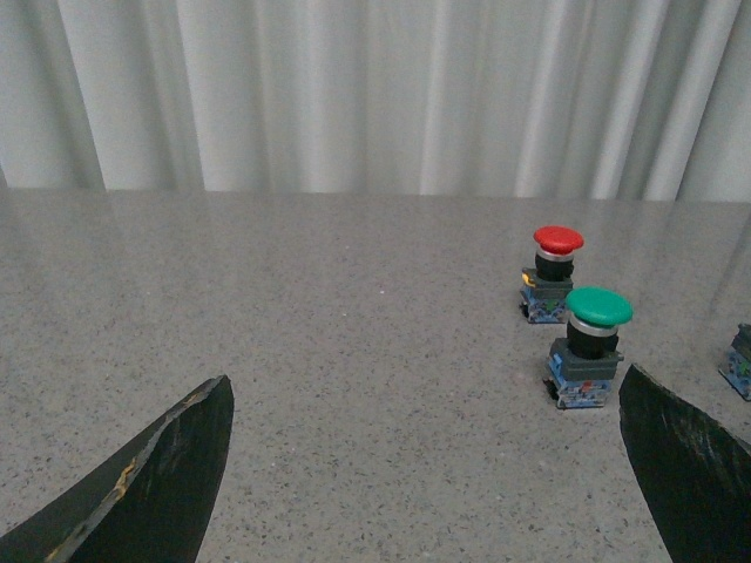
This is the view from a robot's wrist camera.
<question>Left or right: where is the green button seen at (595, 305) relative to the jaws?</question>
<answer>Right, as far as I can tell.</answer>
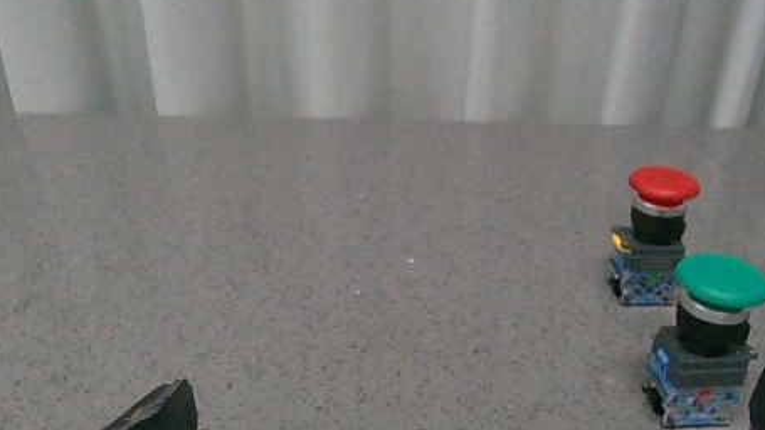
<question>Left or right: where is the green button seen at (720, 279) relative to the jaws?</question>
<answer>Right, as far as I can tell.</answer>
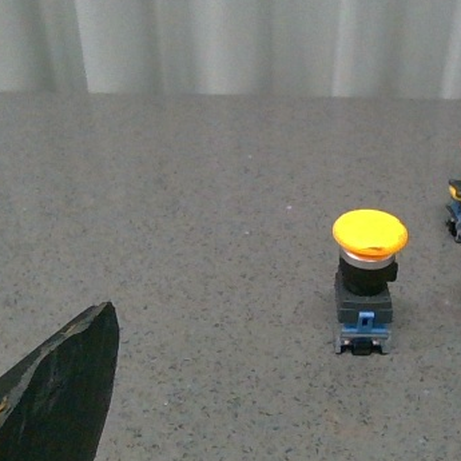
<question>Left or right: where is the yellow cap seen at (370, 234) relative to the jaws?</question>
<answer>Right, as far as I can tell.</answer>
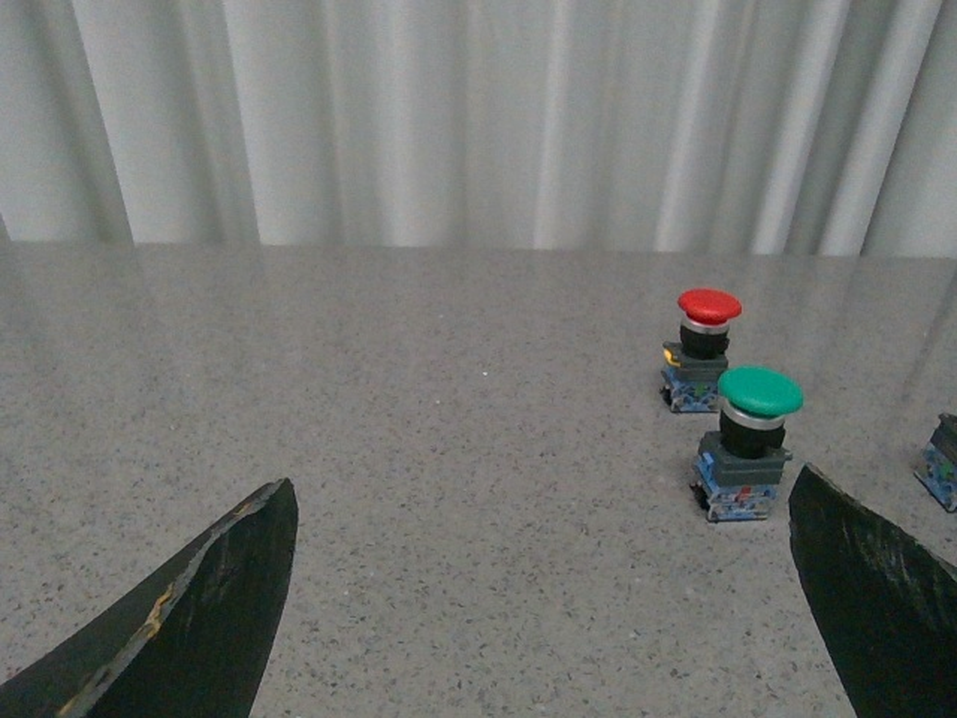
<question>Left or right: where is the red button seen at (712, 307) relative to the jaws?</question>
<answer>Right, as far as I can tell.</answer>
